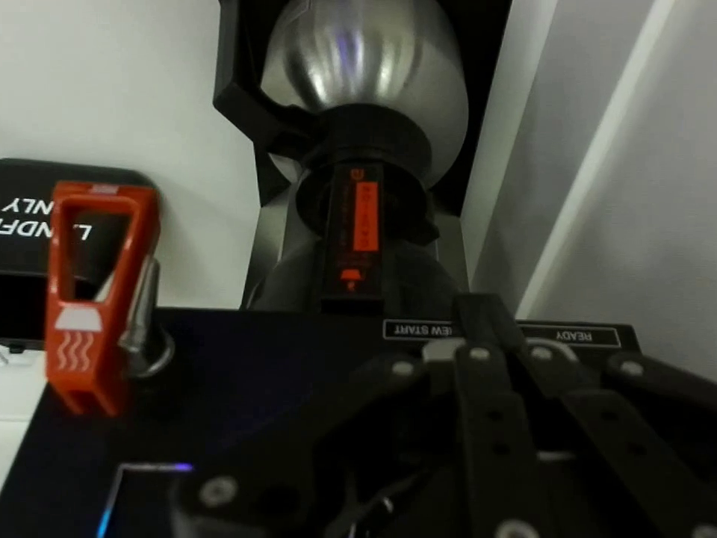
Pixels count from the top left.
Prompt: Give me the range from the camera to the red tap handle located at (70, 351). No need to be exact.
Response: That's 6 inches.

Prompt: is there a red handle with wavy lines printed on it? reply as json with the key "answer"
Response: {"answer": "yes"}

Prompt: Estimate depth: the point at (311, 344). No need to be exact.
Response: Close to 8 inches.

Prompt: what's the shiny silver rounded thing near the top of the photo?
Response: a metal coffee carafe

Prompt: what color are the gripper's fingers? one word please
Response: black

Prompt: Find the distance between the point at (83, 146) and the camera. No need to be exact.
Response: Its depth is about 23 inches.

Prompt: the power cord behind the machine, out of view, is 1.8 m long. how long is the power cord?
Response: the power cord is 1.8 m long.

